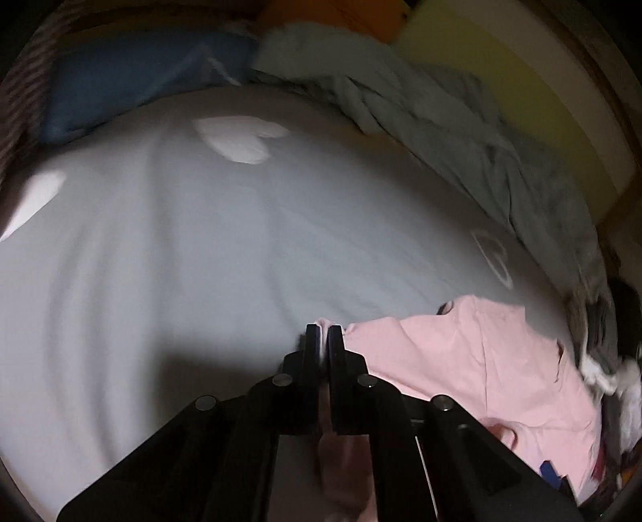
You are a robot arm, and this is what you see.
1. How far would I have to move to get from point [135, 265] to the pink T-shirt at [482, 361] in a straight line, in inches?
~10.7 in
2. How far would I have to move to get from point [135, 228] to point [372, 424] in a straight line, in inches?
~6.5 in
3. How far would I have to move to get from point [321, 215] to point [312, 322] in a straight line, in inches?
~3.9 in
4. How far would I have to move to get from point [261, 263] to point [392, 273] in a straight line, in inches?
~4.2 in
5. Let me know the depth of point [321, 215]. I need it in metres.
~0.207 m
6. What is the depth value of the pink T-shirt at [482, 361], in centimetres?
~17.3 cm
